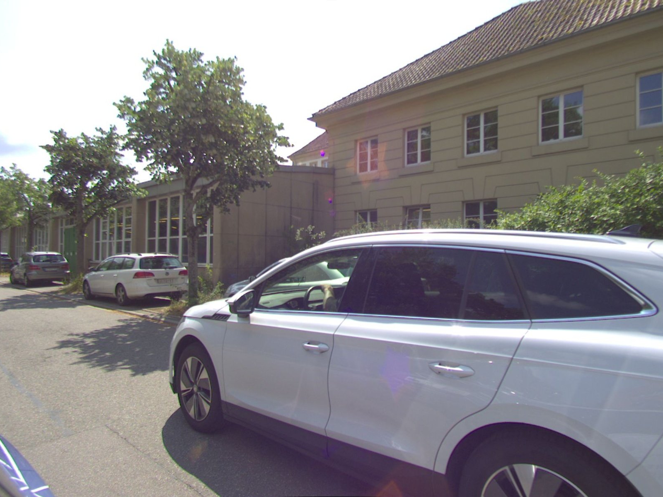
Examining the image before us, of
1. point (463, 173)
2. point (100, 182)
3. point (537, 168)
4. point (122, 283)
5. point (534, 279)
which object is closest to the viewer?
point (534, 279)

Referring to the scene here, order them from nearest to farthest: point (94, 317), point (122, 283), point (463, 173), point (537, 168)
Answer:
point (94, 317) < point (122, 283) < point (537, 168) < point (463, 173)

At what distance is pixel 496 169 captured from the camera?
46.6ft

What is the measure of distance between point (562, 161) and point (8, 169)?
2625 cm

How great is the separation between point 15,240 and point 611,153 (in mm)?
49529

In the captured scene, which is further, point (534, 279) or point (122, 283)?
point (122, 283)

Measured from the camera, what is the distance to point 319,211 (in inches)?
735

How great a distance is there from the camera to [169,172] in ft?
39.7

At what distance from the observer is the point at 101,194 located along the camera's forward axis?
16.9 metres

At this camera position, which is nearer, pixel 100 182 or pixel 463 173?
pixel 463 173

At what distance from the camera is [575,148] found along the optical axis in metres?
12.5

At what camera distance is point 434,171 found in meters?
15.8

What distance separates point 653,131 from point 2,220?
34.9m

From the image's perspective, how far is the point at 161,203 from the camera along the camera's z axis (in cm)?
2154

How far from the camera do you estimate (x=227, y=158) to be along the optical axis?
10.1m

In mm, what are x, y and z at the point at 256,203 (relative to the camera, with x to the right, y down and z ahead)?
(-2916, -1700, 16200)

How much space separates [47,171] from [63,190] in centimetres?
108

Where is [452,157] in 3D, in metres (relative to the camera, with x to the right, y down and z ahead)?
(4.51, -3.31, 15.37)

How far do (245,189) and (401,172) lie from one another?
829cm

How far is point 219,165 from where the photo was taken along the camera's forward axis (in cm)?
992

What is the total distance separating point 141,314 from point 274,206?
7812 millimetres

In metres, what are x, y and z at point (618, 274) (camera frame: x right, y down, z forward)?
(1.18, 0.10, 1.68)
